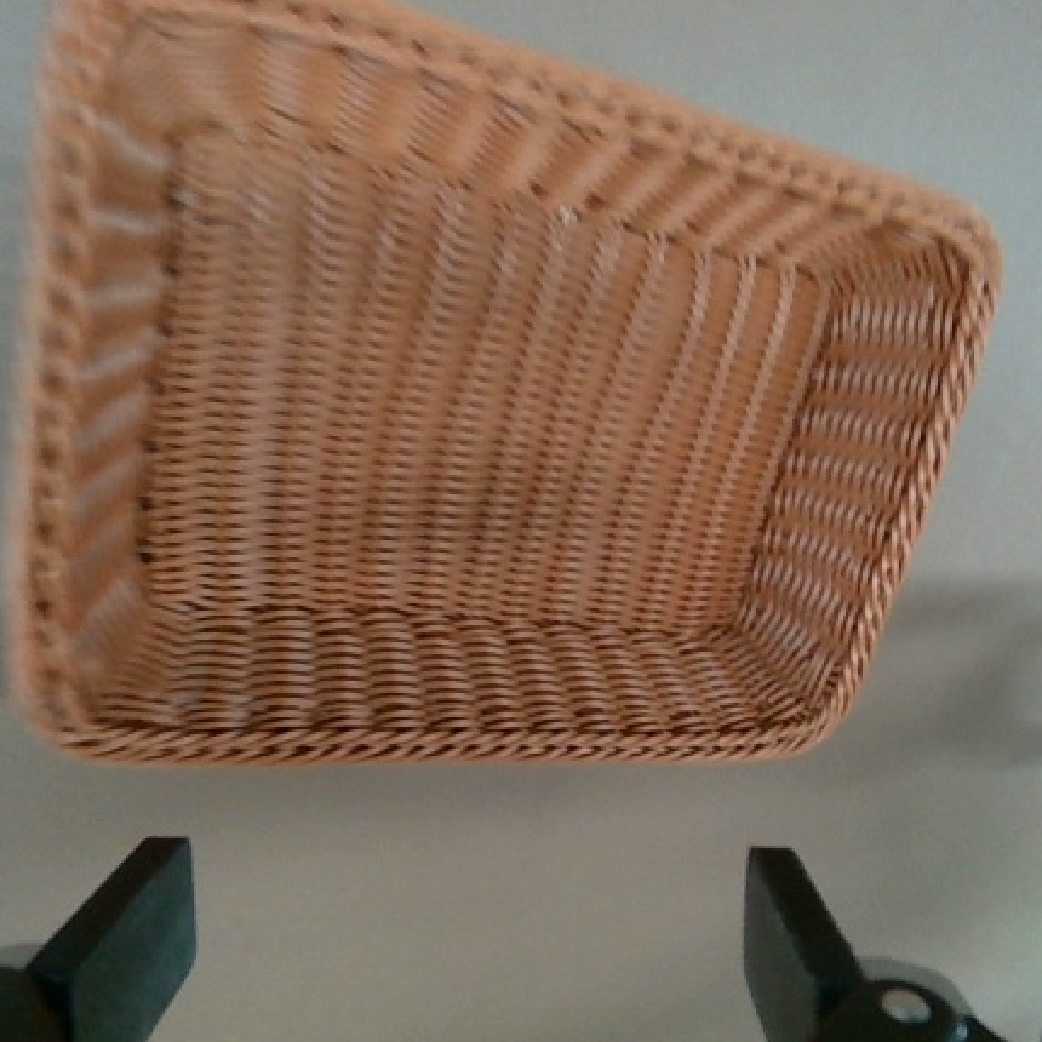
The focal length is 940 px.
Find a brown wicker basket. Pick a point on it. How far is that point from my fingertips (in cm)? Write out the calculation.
Where the fingertips would meet: pixel (472, 898), depth ≈ 16.4 cm
Brown wicker basket: pixel (476, 413), depth ≈ 37.1 cm
Ahead = object depth − fingertip depth = 37.1 − 16.4 = 20.7 cm
Right of the fingertips ≈ -1.1 cm
Down from the fingertips ≈ -11.4 cm
Straight-line distance = √(ahead² + right² + down²) = √(20.7² + (-1.1)² + (-11.4)²) = 23.7 cm
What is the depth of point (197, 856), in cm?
40.6
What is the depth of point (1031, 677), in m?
0.583
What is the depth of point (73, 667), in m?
0.296
